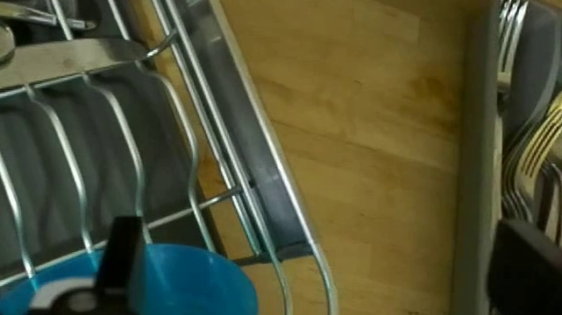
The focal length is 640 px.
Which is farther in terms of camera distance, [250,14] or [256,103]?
[250,14]

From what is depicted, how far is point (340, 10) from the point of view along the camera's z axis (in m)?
0.483

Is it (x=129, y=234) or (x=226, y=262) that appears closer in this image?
(x=129, y=234)

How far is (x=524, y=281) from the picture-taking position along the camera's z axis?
151 mm

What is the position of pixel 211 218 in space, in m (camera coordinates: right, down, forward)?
(-0.039, 0.034, 0.356)

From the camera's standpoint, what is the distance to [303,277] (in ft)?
1.375

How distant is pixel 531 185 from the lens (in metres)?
0.491

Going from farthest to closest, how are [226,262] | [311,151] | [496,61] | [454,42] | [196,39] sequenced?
[454,42]
[496,61]
[311,151]
[196,39]
[226,262]

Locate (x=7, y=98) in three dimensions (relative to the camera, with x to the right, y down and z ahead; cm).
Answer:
(-14.6, -3.2, 32.8)

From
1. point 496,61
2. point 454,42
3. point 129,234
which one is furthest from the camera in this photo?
point 454,42

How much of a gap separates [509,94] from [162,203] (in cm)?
29.5

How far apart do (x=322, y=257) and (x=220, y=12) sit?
0.122 meters

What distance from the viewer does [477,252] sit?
453 mm

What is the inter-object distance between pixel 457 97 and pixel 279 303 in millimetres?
218

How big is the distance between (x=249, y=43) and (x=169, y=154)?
0.118 m

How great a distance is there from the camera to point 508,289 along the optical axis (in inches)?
6.21

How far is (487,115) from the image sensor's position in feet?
1.538

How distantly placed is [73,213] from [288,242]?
118 millimetres

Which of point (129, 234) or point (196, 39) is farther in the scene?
point (196, 39)

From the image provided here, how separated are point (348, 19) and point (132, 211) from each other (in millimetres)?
231

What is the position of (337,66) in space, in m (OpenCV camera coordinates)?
(0.038, -0.065, 0.469)

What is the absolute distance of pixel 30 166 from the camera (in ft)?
1.078

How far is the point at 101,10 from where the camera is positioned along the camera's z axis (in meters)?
0.359
